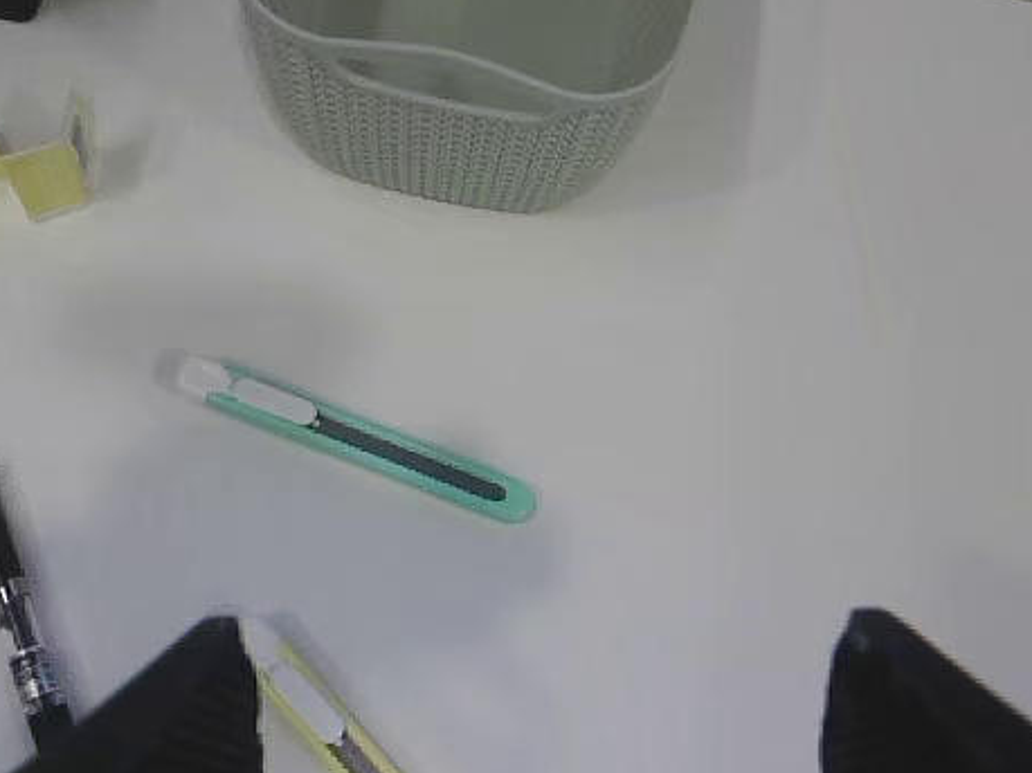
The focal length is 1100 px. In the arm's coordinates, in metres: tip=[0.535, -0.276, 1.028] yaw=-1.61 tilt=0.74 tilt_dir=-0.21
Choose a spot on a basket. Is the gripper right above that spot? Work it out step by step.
Basket: pixel (466, 61)
Spot straight below the gripper: (409, 719)
Error right in the picture ~ 0.008 m
Error up in the picture ~ 0.192 m
Picture right, in the arm's axes = (cos(yaw), sin(yaw)) = (cos(-1.61), sin(-1.61)) = (-0.039, -0.999)
Picture up, in the arm's axes = (-sin(yaw), cos(yaw)) = (0.999, -0.039)
Move = error right * picture right + error up * picture up = 0.008 * (-0.039, -0.999) + 0.192 * (0.999, -0.039) = (0.191, -0.015) m
Goal = tip + move = (0.535, -0.276) + (0.191, -0.015) = (0.726, -0.291) m
Length of the move = sqrt(0.191**2 + (-0.015)**2) = 0.192 m
Lined up (within 0.02 m)? 0.192 >= 0.02, so no
